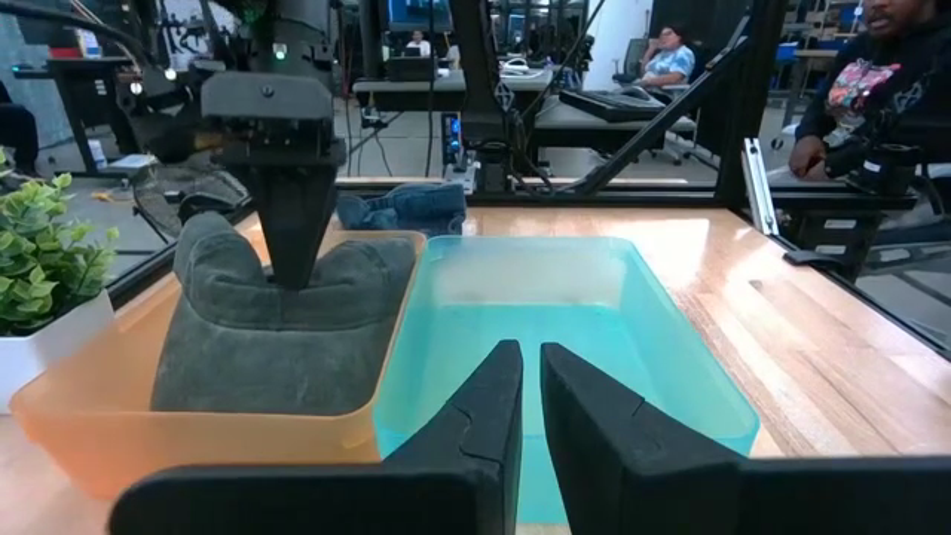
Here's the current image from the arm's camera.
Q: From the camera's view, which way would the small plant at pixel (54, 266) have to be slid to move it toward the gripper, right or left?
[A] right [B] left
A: A
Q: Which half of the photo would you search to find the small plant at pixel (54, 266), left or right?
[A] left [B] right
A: A
